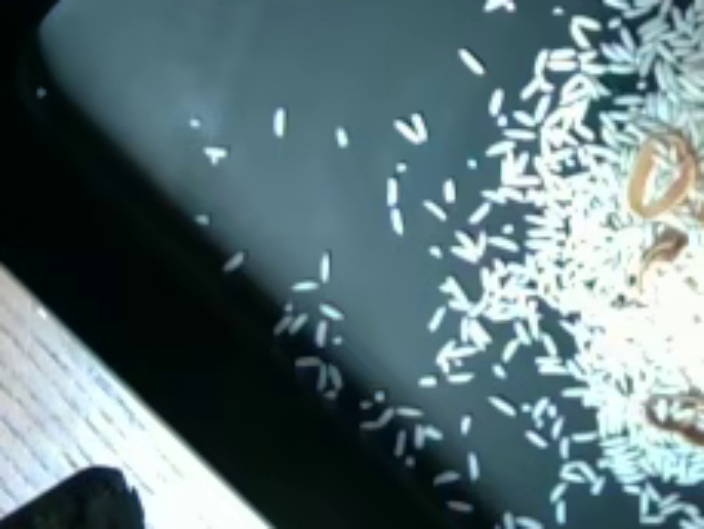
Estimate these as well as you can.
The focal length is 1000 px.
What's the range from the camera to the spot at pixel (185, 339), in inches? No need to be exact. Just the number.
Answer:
9
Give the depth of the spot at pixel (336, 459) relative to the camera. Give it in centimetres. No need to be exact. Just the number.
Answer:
24
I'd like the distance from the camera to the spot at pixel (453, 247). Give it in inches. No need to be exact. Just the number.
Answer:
9
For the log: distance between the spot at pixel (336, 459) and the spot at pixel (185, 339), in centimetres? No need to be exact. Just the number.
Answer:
5
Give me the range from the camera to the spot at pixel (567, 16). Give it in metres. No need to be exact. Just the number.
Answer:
0.21
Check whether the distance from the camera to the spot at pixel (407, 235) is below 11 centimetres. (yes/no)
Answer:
No
